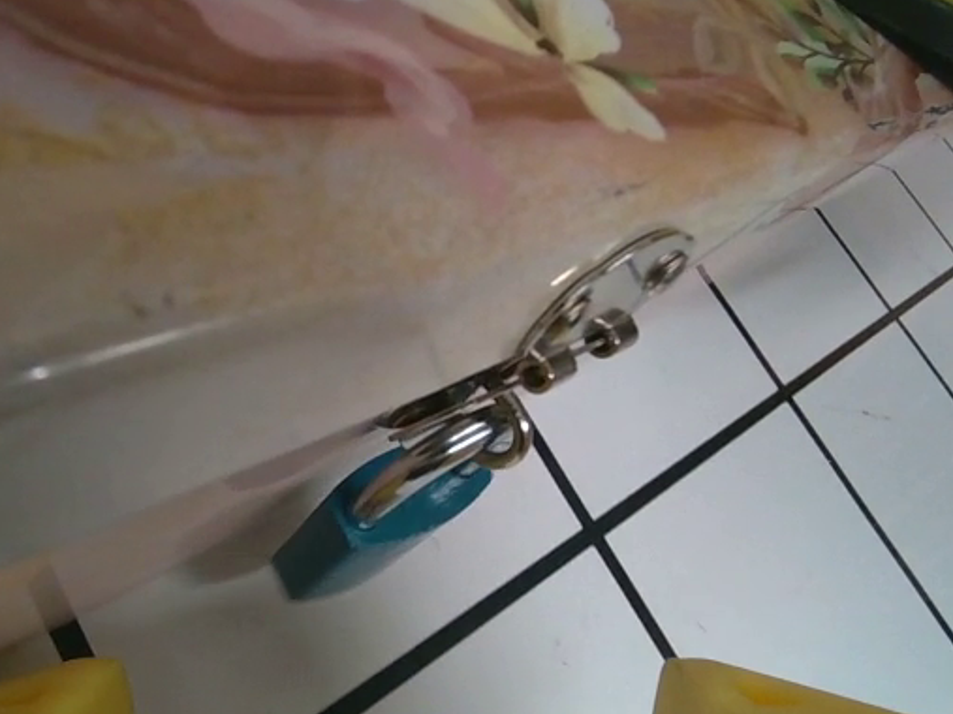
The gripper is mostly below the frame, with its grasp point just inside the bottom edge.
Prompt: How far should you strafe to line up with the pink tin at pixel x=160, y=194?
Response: left by 0.012 meters

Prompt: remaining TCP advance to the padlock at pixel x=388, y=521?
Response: 0.009 meters

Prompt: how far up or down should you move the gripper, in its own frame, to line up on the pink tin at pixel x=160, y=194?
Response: up by 0.066 meters

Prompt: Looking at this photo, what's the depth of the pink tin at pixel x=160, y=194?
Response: 0.036 meters

